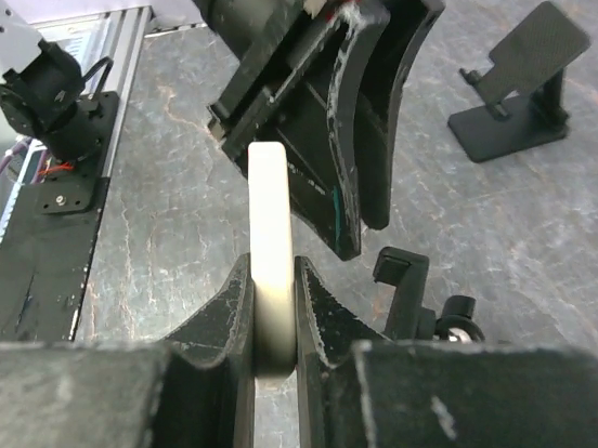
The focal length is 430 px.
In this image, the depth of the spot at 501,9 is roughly 592 millimeters.
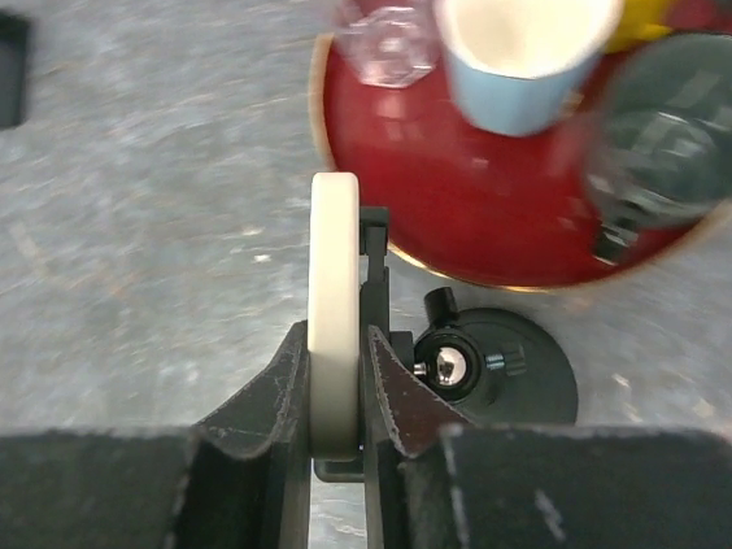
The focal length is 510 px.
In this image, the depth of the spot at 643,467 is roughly 33 millimeters.
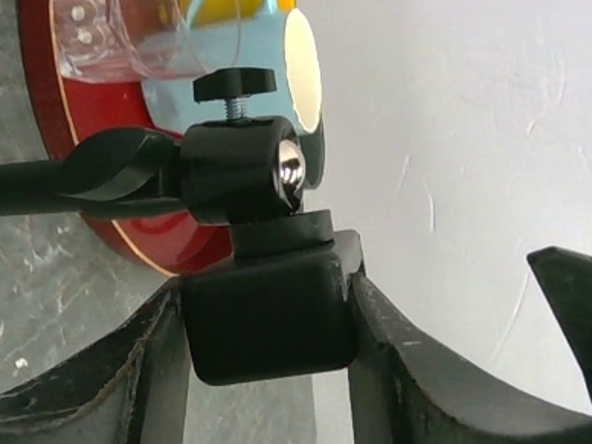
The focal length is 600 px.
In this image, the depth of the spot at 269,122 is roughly 148 millimeters.
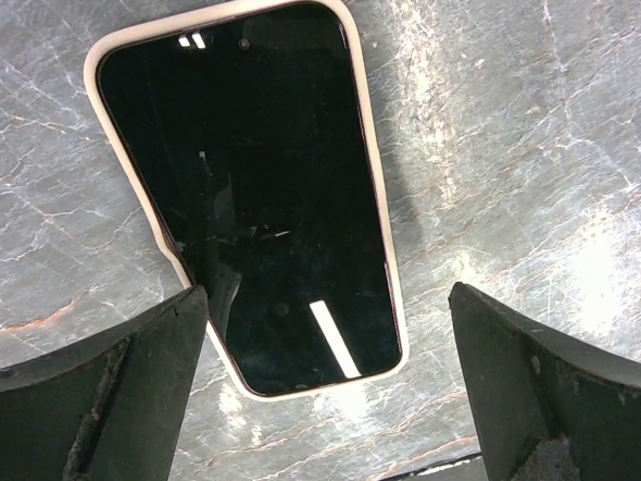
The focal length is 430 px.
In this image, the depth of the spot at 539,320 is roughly 193 millimeters.
